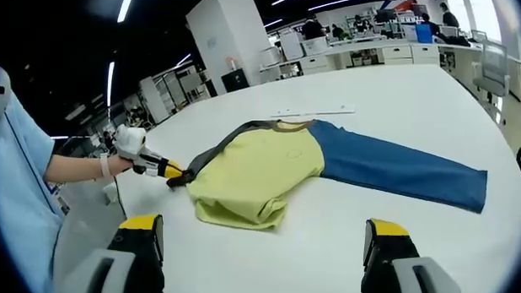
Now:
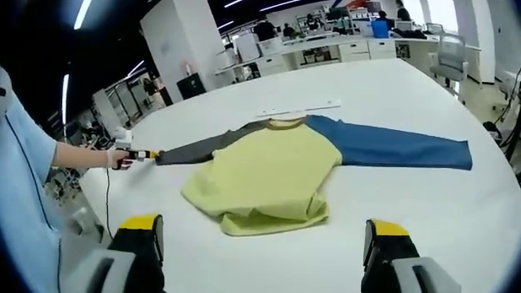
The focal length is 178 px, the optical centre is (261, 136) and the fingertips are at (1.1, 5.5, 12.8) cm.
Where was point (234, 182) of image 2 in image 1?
[221, 176]
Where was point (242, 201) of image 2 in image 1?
[214, 192]
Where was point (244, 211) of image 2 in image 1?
[210, 201]
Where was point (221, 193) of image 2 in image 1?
[205, 183]
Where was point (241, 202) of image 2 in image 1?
[213, 193]
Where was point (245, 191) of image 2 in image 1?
[222, 184]
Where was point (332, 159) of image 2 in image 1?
[311, 168]
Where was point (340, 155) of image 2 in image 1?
[322, 166]
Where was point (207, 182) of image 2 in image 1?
[201, 173]
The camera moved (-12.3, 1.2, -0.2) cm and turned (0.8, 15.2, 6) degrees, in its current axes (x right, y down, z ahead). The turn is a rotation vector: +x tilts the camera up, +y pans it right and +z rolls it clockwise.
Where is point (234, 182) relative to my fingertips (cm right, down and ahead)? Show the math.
Match in image 1: (221, 176)
Lens distortion: small
Corrected for the turn = (221, 176) rotated by (-0.8, -15.2, -6) degrees = (172, 190)
Parallax in x = 172 - 234 = -62 px
Pixels from centre = 172 - 261 = -89 px
Depth = (focal length · move right - pixels from centre · move ahead) / parallax = (178 · (-12.3) - (-89) · (-0.2)) / (-62) = (-2189.4 - 17.8) / (-62) = -2207.2 / (-62) = 35.6 cm
Right of the camera ≈ -5.5 cm
Down from the camera ≈ 9.5 cm
Offset = (right, down, depth) - fingertips = (-5.5, 9.5, 35.6) - (1.1, 5.5, 12.8) = (-6.6, 4.0, 22.8) cm
Between the fingers? no
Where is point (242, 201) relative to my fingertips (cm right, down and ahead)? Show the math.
Match in image 1: (214, 192)
Lens distortion: small
Corrected for the turn = (214, 192) rotated by (-0.8, -15.2, -6) degrees = (165, 209)
Parallax in x = 165 - 242 = -77 px
Pixels from centre = 165 - 261 = -96 px
Depth = (focal length · move right - pixels from centre · move ahead) / parallax = (178 · (-12.3) - (-96) · (-0.2)) / (-77) = (-2189.4 - 19.2) / (-77) = -2208.6 / (-77) = 28.7 cm
Right of the camera ≈ -3.2 cm
Down from the camera ≈ 10.9 cm
Offset = (right, down, depth) - fingertips = (-3.2, 10.9, 28.7) - (1.1, 5.5, 12.8) = (-4.3, 5.4, 15.9) cm
Between the fingers? no
